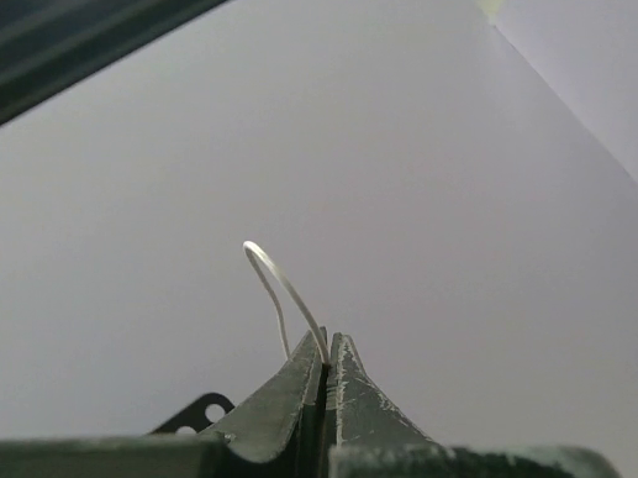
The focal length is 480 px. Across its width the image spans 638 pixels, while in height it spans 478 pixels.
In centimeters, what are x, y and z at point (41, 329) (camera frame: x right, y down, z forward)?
(-37.5, 12.3, 67.1)

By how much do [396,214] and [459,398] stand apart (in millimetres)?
307

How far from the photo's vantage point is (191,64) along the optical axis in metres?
0.82

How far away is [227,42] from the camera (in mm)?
843

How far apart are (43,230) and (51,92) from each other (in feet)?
4.21

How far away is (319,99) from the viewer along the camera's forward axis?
831 mm

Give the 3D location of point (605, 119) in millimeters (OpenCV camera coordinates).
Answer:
(523, -219, 846)

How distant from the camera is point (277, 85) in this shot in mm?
830

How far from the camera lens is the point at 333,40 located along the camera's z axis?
87.0cm

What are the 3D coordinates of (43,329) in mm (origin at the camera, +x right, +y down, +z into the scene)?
(-372, 123, 672)

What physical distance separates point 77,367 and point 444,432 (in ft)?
1.74

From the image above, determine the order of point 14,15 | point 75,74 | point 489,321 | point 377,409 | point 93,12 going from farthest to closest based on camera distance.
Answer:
1. point 75,74
2. point 93,12
3. point 14,15
4. point 489,321
5. point 377,409

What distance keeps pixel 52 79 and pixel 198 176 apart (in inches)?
49.99

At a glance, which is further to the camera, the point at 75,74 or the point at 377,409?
the point at 75,74

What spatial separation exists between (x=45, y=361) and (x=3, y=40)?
1256 millimetres

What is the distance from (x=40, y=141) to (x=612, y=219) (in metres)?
0.95

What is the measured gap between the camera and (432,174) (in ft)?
2.67

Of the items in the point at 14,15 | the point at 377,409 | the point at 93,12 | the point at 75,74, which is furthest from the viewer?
the point at 75,74

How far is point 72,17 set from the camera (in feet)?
5.22

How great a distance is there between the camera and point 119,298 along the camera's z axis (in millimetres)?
695

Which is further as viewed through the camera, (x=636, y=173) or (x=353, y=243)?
(x=636, y=173)

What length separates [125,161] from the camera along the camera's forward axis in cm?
75.7

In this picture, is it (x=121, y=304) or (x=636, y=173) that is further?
(x=636, y=173)
